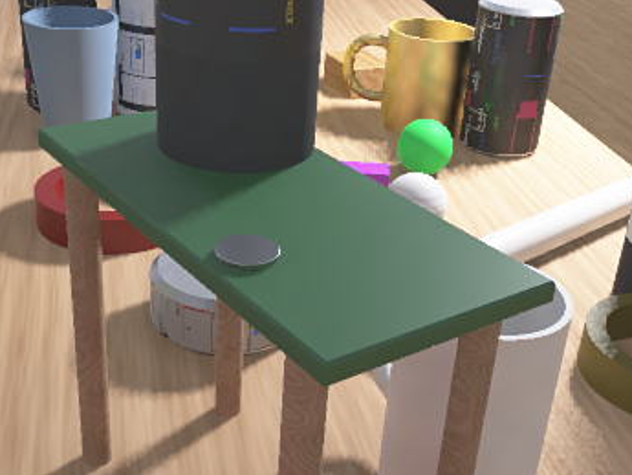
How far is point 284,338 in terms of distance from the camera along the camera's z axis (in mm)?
251

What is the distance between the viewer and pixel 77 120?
74.0cm

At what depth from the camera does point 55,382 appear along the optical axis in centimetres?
47.6

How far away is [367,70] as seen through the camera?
35.24 inches

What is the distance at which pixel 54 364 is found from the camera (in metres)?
0.490

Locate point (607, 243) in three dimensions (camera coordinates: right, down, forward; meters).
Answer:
(0.201, 0.004, 0.661)

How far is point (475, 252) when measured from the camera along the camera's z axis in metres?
0.298

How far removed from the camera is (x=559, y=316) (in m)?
0.382

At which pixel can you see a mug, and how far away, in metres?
[418, 72], 0.798 metres

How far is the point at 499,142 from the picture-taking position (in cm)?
78.2

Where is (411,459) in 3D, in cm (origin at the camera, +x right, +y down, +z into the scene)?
(3.9, 9.0, 38.5)

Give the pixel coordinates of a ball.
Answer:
(425, 147)
